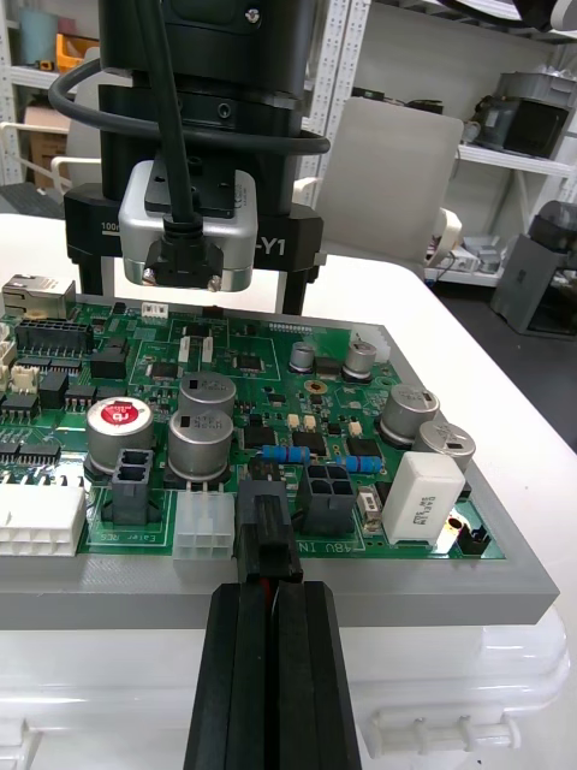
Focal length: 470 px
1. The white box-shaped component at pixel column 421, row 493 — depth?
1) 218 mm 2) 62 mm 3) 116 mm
3
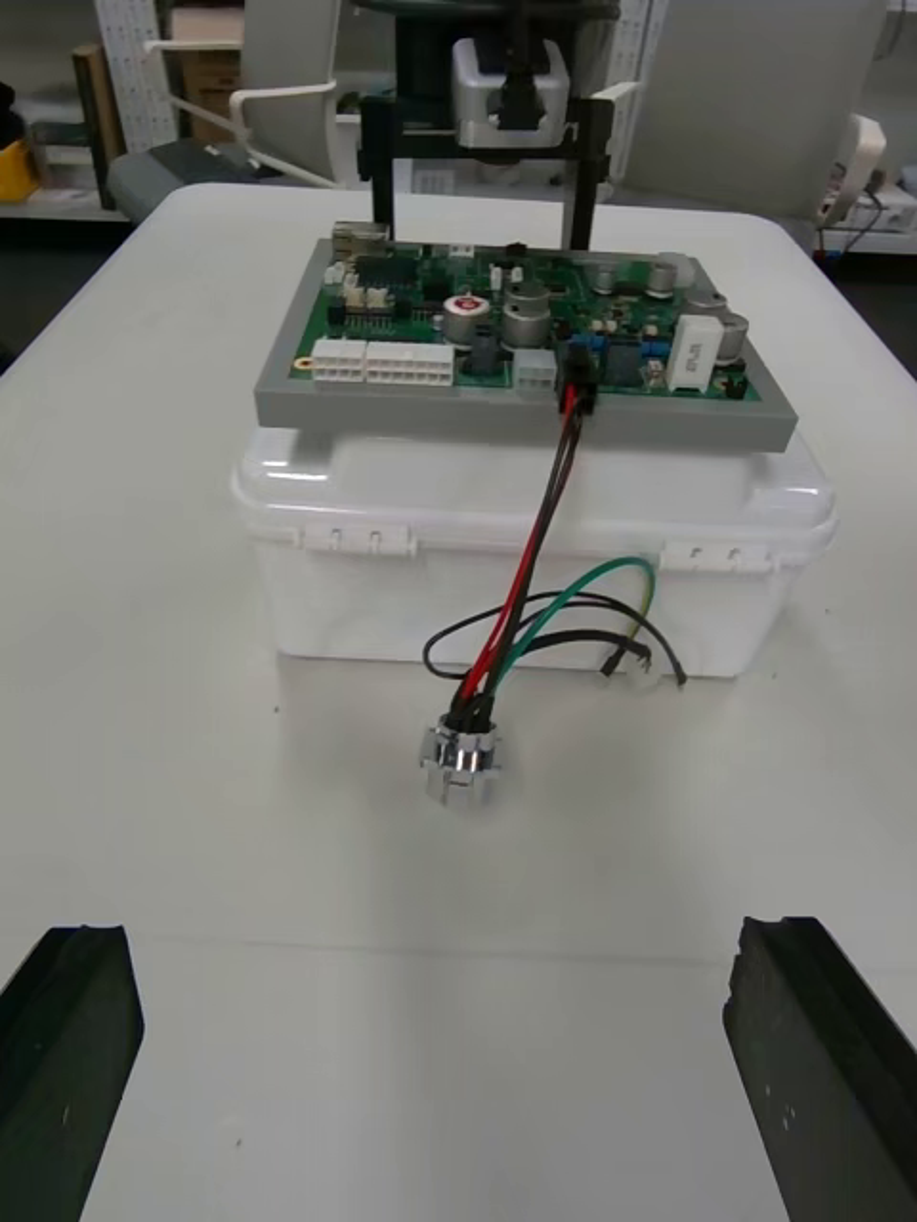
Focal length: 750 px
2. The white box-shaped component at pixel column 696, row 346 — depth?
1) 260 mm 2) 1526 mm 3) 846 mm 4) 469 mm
1
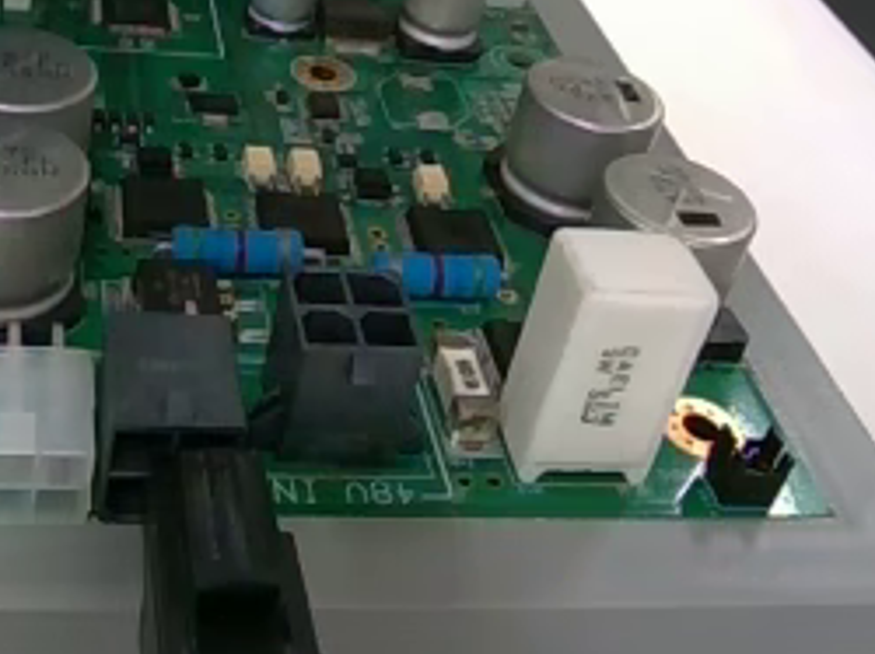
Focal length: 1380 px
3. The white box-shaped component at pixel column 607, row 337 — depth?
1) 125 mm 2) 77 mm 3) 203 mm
1
